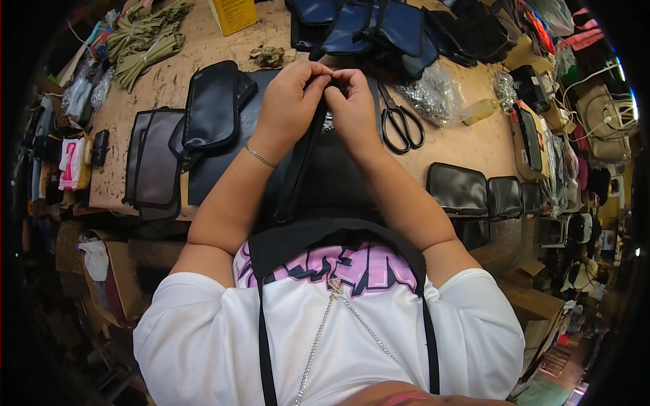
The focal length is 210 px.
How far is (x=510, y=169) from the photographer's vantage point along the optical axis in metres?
0.504

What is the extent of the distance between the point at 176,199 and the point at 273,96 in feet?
1.078

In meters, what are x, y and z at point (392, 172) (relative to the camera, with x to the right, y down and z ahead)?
(0.086, -0.038, 0.278)

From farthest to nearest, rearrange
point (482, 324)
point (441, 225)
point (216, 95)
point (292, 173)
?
1. point (216, 95)
2. point (441, 225)
3. point (292, 173)
4. point (482, 324)

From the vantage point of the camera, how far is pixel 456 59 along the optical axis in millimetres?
462

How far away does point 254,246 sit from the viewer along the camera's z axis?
0.247 m

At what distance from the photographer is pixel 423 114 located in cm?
43.9

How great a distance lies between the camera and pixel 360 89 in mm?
258

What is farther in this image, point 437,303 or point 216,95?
point 216,95

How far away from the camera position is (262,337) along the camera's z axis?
5.96 inches

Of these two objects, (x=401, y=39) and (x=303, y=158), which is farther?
(x=401, y=39)

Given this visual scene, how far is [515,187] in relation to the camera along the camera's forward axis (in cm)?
49.2

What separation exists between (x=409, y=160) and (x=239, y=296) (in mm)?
423

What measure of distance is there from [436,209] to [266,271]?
0.863 ft

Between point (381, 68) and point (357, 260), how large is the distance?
0.456 metres

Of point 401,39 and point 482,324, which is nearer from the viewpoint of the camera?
point 482,324

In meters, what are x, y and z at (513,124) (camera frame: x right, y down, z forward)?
(0.684, -0.284, 0.511)

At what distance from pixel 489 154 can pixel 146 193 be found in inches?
35.46

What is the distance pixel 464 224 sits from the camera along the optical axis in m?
0.714

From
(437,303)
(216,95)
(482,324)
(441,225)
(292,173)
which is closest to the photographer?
(482,324)

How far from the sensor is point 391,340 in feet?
0.523

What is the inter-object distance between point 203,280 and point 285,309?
0.100 metres

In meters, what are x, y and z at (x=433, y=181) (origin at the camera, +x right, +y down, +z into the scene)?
(0.244, -0.045, 0.451)
